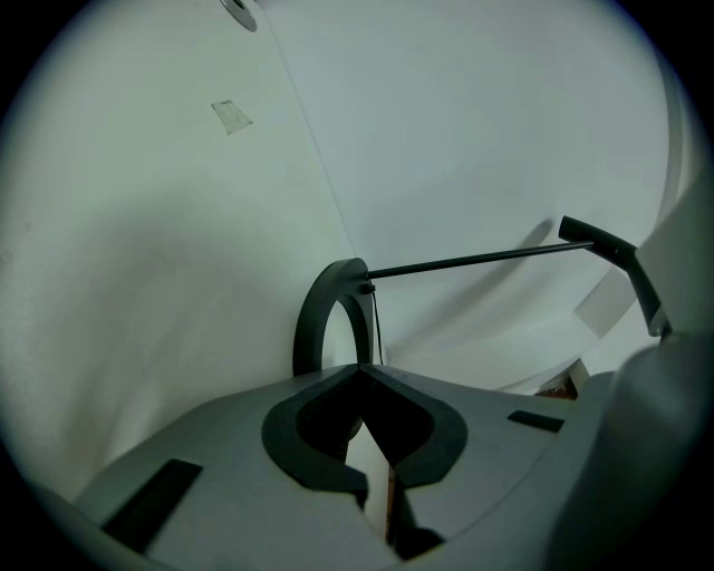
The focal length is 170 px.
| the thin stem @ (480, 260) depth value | 18 cm |
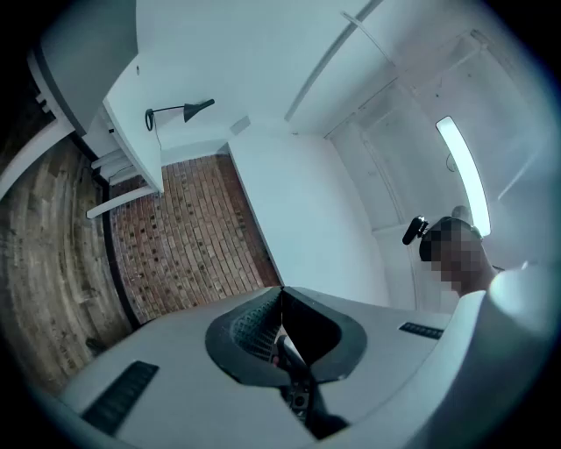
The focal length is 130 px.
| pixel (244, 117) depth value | 105 cm |
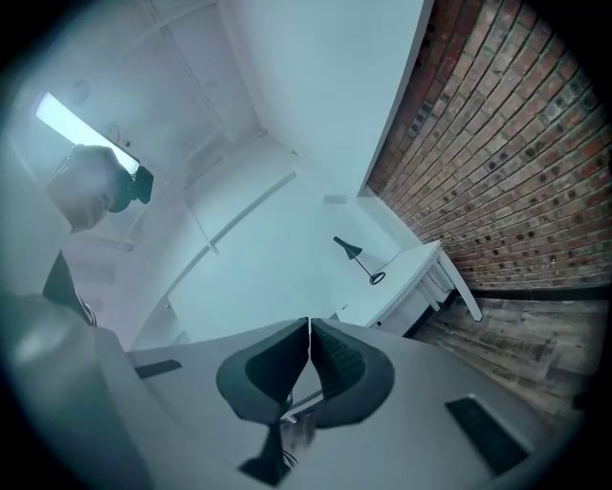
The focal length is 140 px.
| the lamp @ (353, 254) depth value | 106 cm |
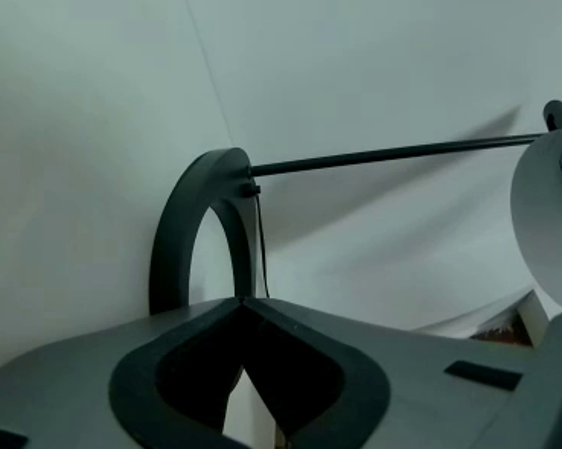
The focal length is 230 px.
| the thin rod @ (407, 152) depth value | 20 cm |
